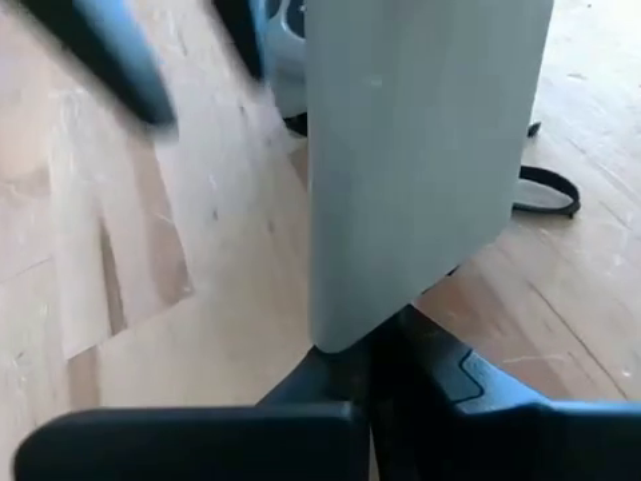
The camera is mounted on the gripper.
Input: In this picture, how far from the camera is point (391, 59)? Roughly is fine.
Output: 0.07 meters.
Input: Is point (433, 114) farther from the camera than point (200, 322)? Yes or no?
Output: No.
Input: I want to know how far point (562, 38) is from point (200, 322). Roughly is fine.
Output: 0.15 meters.
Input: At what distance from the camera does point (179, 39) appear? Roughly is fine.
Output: 0.20 meters.
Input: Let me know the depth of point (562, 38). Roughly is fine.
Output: 0.14 meters.
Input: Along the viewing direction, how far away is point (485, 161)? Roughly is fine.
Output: 0.09 meters.
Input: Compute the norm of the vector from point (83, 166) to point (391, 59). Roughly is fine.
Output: 0.15 meters.
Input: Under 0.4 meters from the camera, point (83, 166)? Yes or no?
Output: Yes.
